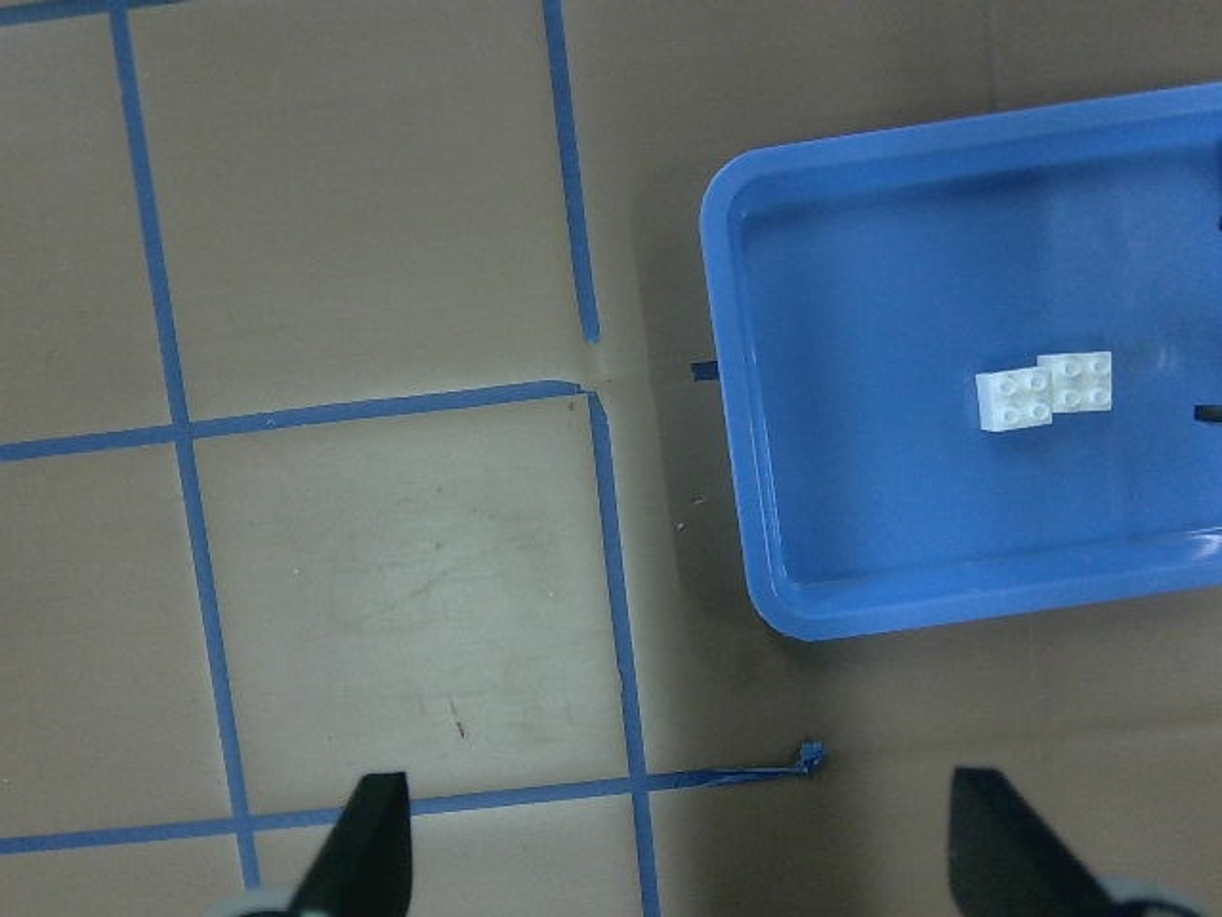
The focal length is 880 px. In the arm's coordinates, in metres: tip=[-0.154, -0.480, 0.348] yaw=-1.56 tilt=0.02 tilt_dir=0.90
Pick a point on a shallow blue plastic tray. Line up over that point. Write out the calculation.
Shallow blue plastic tray: pixel (888, 266)
Spot straight below the gripper: (647, 504)
Gap right in the picture ≈ 0.135 m
Gap up in the picture ≈ 0.134 m
Picture right, in the arm's axes = (cos(yaw), sin(yaw)) = (cos(-1.56), sin(-1.56)) = (0.011, -1.000)
Picture up, in the arm's axes = (-sin(yaw), cos(yaw)) = (1.000, 0.011)
Move = gap right × picture right + gap up × picture up = 0.135 × (0.011, -1.000) + 0.134 × (1.000, 0.011) = (0.135, -0.134) m
Target = tip + move = (-0.154, -0.480) + (0.135, -0.134) = (-0.019, -0.614) m
Distance to move = √(0.135² + (-0.134)²) = 0.190 m
Lined up before the move (within 0.02 m)? 0.190 ≥ 0.02, so no
